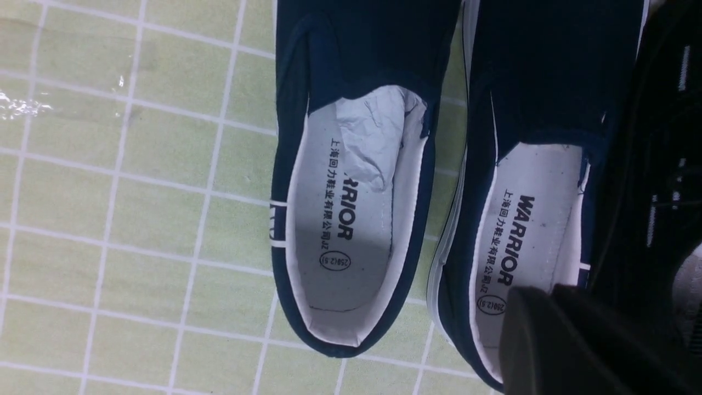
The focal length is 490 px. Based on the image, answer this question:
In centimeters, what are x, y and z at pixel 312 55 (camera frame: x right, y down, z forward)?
(-1.8, -6.4, 21.2)

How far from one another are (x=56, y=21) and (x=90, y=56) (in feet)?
0.08

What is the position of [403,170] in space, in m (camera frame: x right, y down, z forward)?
(0.025, -0.017, 0.252)

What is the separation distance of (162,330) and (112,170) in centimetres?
9.5

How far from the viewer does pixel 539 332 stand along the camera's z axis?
9.6 centimetres

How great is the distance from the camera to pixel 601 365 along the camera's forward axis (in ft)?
0.29

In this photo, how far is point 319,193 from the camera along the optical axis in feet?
0.85

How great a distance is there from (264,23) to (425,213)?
0.13 metres

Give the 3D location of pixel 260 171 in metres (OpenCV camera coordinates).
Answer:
(-0.053, -0.018, 0.279)

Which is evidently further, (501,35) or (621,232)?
(621,232)

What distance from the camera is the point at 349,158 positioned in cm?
25.6

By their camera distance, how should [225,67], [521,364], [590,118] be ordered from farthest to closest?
[225,67] > [590,118] > [521,364]

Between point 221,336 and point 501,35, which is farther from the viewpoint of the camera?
point 221,336

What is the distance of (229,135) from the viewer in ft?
0.90

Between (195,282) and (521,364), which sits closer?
(521,364)

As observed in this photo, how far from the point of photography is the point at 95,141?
0.880ft

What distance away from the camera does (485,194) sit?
0.23 meters

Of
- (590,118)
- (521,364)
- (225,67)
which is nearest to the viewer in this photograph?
(521,364)

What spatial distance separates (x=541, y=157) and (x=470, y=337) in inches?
4.18

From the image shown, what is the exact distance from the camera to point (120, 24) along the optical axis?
0.853 ft

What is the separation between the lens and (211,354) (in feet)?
0.95

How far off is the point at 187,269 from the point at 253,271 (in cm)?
3.7

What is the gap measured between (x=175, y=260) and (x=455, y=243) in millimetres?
157
